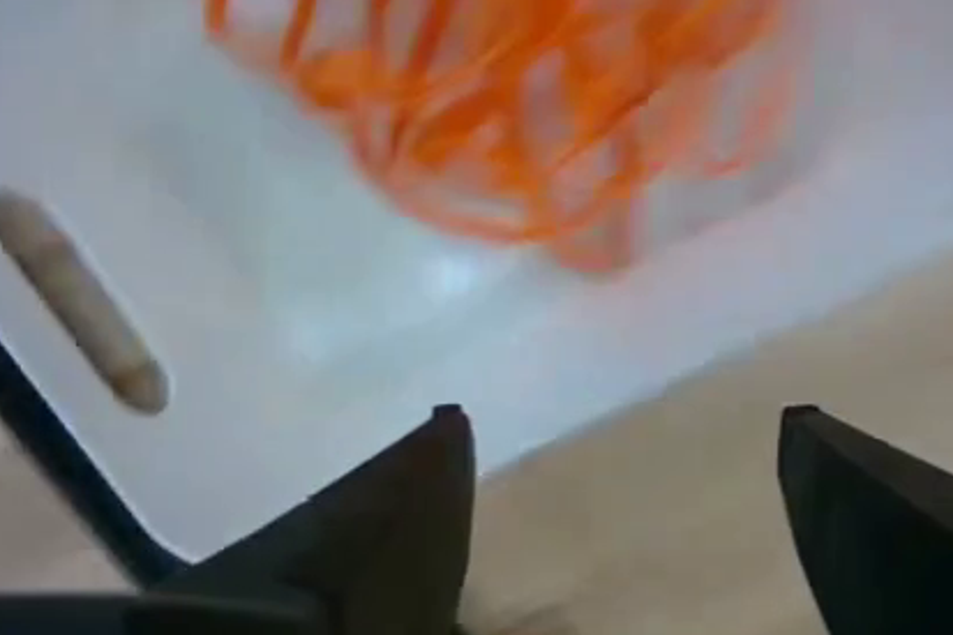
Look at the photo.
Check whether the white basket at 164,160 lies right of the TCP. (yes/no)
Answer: No.
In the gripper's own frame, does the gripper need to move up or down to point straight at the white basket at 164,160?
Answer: Up.
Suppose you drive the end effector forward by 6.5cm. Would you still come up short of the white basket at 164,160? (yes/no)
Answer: Yes.
